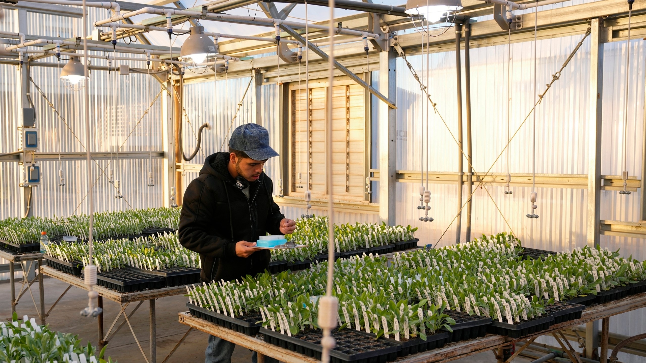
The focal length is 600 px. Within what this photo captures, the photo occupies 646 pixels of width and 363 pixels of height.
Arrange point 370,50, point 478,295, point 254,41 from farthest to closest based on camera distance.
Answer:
point 254,41 → point 370,50 → point 478,295

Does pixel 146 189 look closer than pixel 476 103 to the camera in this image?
No

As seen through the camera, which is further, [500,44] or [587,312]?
[500,44]

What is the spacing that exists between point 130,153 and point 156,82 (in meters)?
1.22

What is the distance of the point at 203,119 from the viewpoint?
938cm

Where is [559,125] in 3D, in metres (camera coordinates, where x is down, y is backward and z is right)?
(-0.48, -5.16, 2.03)

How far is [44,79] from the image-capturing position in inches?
333

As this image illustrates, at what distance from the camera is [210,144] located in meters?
9.21

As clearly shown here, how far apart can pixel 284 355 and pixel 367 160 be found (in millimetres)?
4532

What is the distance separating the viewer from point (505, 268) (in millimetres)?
3793

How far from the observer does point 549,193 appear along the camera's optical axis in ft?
17.2

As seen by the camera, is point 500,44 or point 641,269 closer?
point 641,269

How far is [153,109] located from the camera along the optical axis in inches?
380

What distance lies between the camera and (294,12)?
696 centimetres

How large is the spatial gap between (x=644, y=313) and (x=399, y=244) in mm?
2038

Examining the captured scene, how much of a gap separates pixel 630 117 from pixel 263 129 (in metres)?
3.17

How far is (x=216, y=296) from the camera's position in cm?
308

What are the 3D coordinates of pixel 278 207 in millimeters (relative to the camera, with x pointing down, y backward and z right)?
(151, -3512, -260)

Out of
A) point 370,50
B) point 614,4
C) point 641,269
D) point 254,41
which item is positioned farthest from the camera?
point 254,41

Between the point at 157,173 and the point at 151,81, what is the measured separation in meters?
1.47

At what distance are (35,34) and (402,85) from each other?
525cm

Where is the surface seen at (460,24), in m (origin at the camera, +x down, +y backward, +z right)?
(-1.48, -5.66, 1.29)

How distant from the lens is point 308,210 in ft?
25.6
